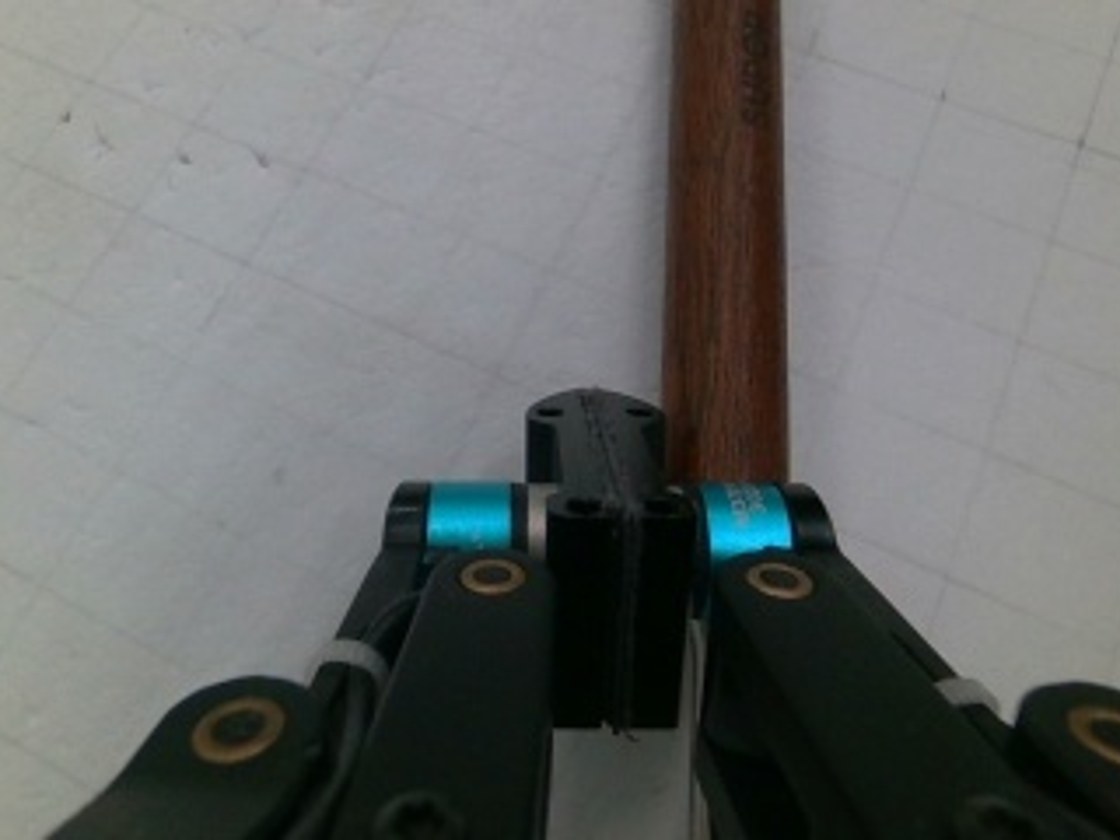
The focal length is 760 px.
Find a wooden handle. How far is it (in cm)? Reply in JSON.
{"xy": [729, 239], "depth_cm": 11.2}
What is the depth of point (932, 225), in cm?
12.4
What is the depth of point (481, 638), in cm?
6.1
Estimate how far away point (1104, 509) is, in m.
0.110
